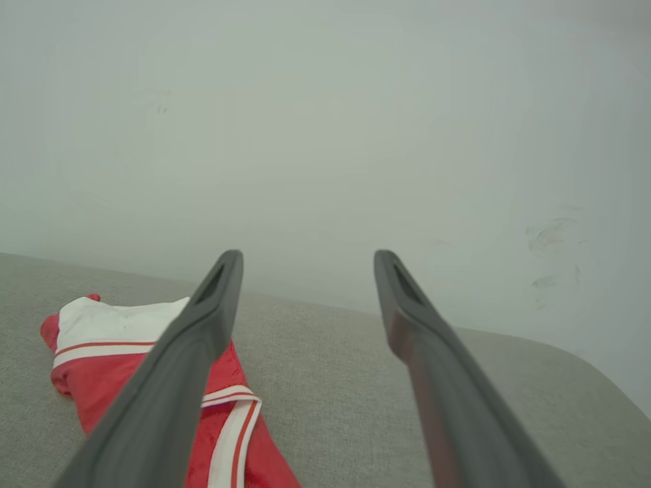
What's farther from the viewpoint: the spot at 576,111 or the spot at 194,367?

the spot at 576,111

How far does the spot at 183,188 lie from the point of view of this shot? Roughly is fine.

around 63 centimeters

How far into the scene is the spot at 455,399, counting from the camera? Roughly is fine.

around 6 centimeters

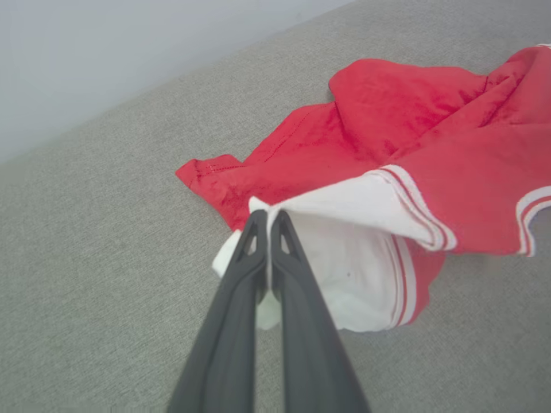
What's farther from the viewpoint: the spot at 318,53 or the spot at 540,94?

the spot at 318,53

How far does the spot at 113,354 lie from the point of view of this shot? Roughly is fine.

around 20 centimeters

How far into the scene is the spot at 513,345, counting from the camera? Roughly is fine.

around 18 centimeters

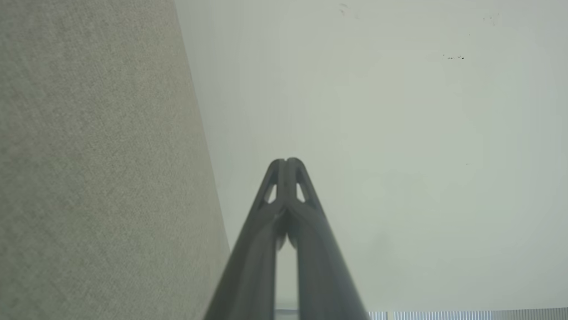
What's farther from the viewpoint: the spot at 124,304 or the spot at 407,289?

the spot at 407,289

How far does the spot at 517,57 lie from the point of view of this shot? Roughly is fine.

around 52 centimeters

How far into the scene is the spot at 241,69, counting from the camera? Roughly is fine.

around 58 centimeters

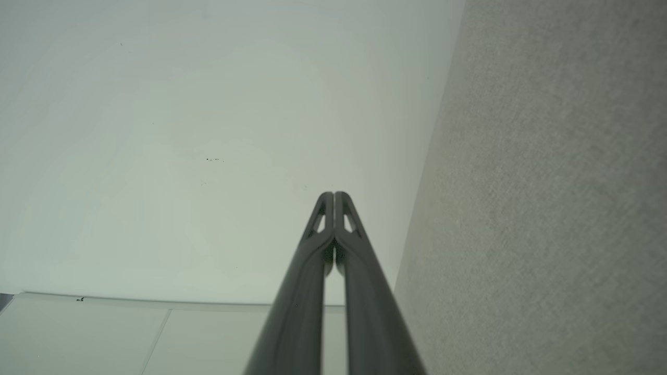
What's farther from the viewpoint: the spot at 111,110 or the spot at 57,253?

the spot at 57,253

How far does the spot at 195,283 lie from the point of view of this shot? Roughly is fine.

around 94 centimeters

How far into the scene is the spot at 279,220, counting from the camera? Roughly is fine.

around 77 centimeters

